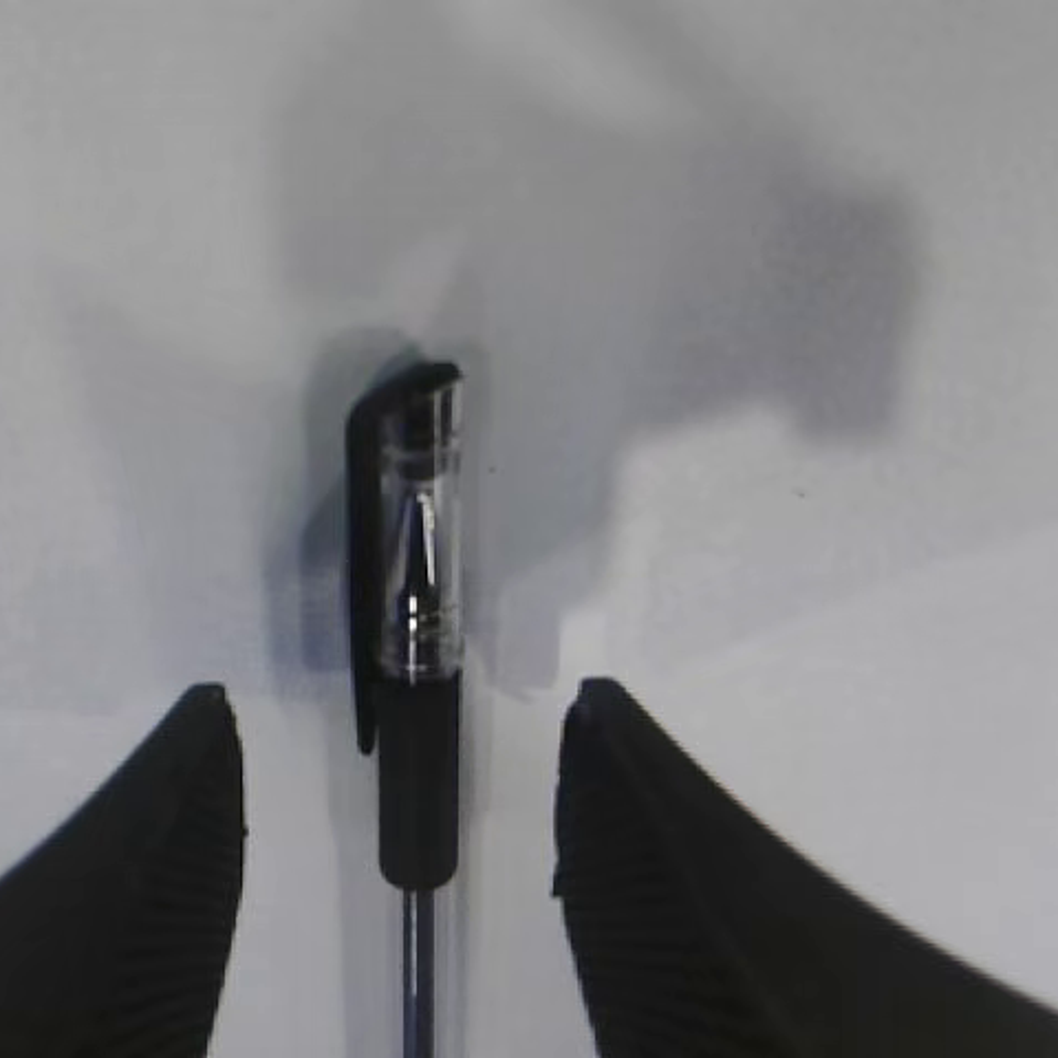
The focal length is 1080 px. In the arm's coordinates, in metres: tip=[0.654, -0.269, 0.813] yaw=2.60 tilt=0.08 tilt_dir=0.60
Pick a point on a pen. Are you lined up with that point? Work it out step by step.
Pen: at (415, 640)
Spot straight below the gripper: (394, 667)
Gap right in the image ≈ 0.003 m
Gap up in the image ≈ 0.003 m
Image right, in the arm's axes = (cos(yaw), sin(yaw)) = (cos(2.60), sin(2.60)) = (-0.857, 0.516)
Image up, in the arm's axes = (-sin(yaw), cos(yaw)) = (-0.516, -0.857)
Move = gap right · image right + gap up · image up = 0.003 · (-0.857, 0.516) + 0.003 · (-0.516, -0.857) = (-0.004, -0.001) m
Goal = tip + move = (0.654, -0.269) + (-0.004, -0.001) = (0.650, -0.270) m
Length of the move = √((-0.004)² + (-0.001)²) = 0.004 m
Lined up (within 0.02 m)? 0.004 < 0.02, so yes
